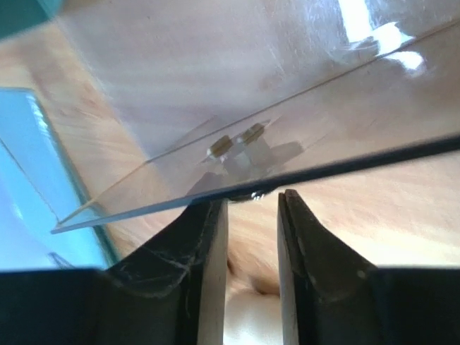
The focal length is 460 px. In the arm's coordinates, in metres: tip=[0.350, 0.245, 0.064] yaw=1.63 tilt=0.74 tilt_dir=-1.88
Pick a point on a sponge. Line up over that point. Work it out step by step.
Sponge: at (254, 326)
Spot straight below the gripper: (322, 142)
Gap right in the picture ≈ -0.028 m
Gap up in the picture ≈ -0.135 m
Picture right, in the arm's axes = (cos(yaw), sin(yaw)) = (cos(1.63), sin(1.63)) = (-0.059, 0.998)
Picture up, in the arm's axes = (-sin(yaw), cos(yaw)) = (-0.998, -0.059)
Move = gap right × picture right + gap up × picture up = -0.028 × (-0.059, 0.998) + (-0.135) × (-0.998, -0.059) = (0.136, -0.020) m
Target = tip + move = (0.350, 0.245) + (0.136, -0.020) = (0.486, 0.225) m
Distance to move = √(0.136² + (-0.020)²) = 0.137 m
Lined up to begin with (within 0.02 m)? 0.137 ≥ 0.02, so no
